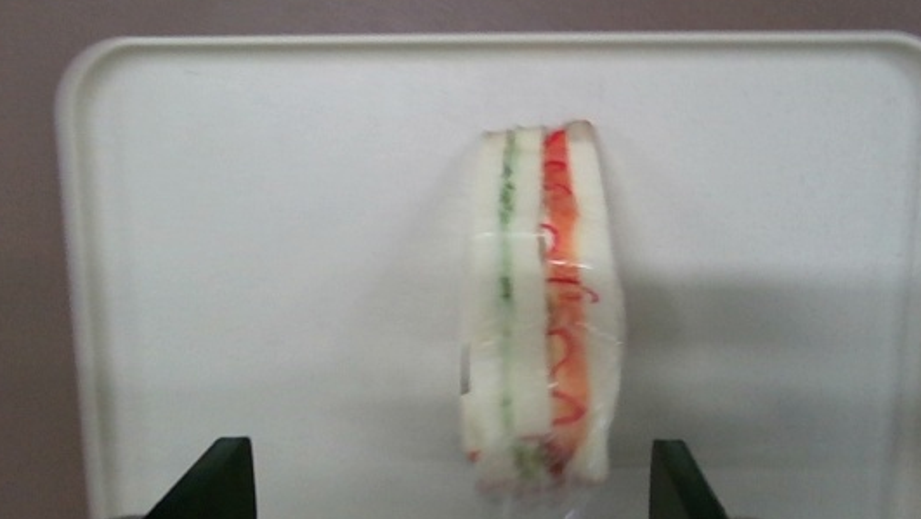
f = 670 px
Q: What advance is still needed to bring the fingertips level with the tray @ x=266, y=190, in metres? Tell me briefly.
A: About 0.142 m along the axis.
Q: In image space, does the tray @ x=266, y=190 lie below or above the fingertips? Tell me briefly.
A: The tray @ x=266, y=190 appears above the fingertips in the frame.
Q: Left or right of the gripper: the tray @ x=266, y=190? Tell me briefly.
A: It's left for the tray @ x=266, y=190.
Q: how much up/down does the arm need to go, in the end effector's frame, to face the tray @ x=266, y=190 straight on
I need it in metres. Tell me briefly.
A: You need 0.049 m up.
